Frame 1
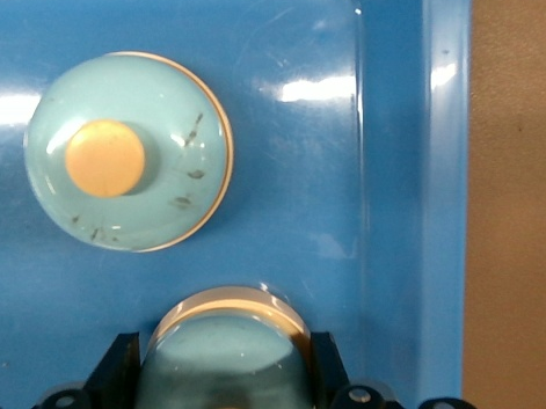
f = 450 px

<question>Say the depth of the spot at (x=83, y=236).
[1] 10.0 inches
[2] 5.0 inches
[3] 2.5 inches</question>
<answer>2</answer>
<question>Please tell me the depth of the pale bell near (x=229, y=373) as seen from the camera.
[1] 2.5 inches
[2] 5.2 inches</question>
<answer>2</answer>
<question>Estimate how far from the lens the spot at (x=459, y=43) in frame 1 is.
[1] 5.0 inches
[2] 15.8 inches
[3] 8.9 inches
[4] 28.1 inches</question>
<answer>1</answer>
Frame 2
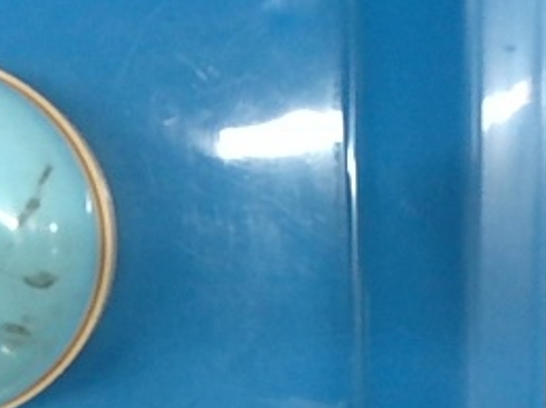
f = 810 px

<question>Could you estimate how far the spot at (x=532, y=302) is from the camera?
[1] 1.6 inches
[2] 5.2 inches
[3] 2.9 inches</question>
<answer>2</answer>
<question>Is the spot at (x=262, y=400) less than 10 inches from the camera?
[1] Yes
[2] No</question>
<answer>1</answer>
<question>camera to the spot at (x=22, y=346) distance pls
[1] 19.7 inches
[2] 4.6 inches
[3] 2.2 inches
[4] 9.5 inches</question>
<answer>2</answer>
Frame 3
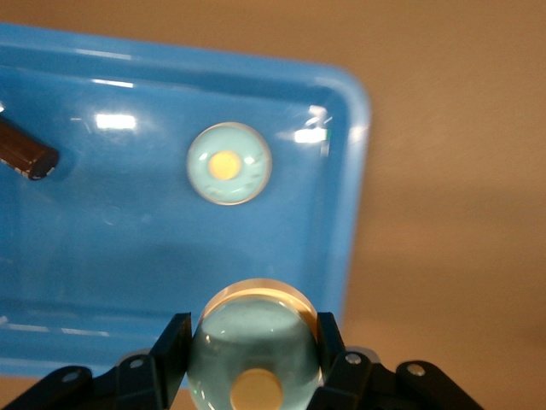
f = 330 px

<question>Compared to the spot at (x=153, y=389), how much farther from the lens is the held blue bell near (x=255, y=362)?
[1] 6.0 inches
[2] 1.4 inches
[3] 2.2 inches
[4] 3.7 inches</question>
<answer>2</answer>
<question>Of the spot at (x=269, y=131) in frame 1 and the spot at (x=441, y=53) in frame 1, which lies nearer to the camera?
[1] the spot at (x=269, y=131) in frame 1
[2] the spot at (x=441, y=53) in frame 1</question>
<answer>2</answer>
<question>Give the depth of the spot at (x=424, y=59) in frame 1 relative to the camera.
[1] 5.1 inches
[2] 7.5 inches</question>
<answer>1</answer>
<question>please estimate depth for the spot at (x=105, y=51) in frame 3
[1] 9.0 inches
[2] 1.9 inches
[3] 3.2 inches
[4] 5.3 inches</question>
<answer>1</answer>
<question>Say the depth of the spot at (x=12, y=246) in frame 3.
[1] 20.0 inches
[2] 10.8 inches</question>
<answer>2</answer>
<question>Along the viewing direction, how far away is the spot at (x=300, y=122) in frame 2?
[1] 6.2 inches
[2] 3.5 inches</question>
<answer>1</answer>
